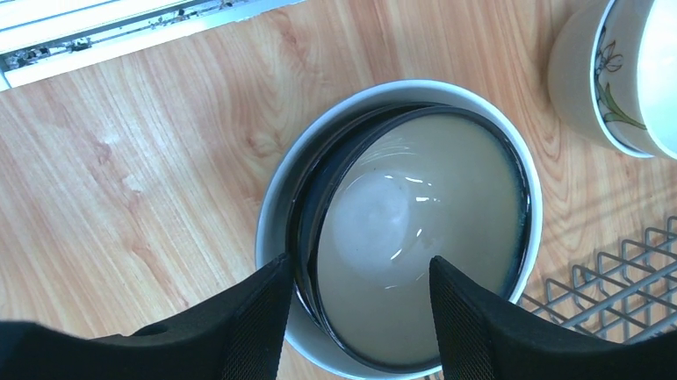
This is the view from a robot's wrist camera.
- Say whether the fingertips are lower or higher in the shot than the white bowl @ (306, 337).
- Higher.
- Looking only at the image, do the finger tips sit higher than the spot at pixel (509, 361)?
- Yes.
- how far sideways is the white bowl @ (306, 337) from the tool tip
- 0.025 m to the left.
